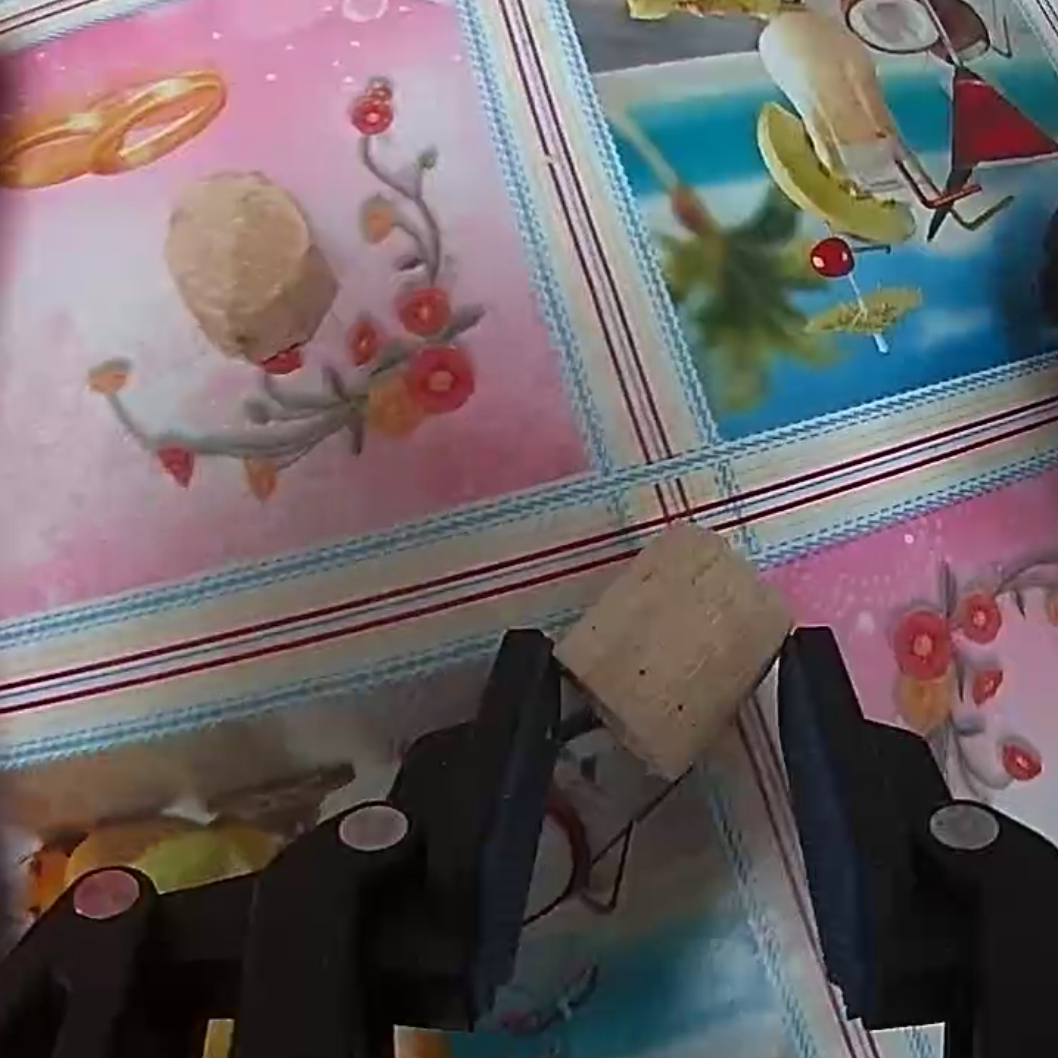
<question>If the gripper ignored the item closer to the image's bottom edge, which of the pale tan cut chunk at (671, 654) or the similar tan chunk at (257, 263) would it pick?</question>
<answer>the similar tan chunk</answer>
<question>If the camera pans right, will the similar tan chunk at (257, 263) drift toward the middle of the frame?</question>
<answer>no</answer>
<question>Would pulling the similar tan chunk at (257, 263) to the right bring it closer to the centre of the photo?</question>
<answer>yes</answer>
